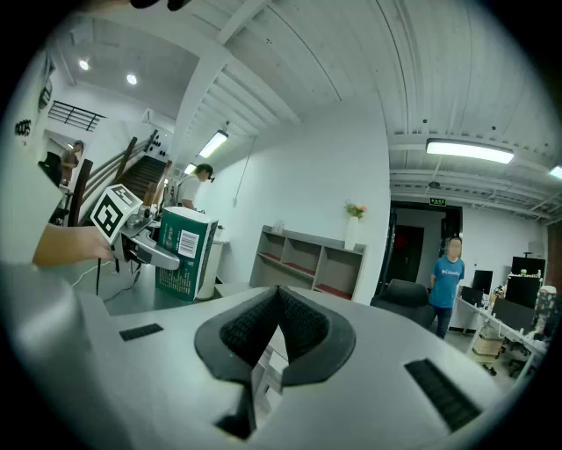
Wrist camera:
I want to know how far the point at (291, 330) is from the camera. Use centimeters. 8.6 cm
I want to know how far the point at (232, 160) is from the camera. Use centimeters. 265.2 cm
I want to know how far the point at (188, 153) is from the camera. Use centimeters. 318.0 cm
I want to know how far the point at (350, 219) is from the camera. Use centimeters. 81.9 cm
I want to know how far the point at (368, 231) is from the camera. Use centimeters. 79.8 cm
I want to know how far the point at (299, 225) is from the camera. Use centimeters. 118.0 cm
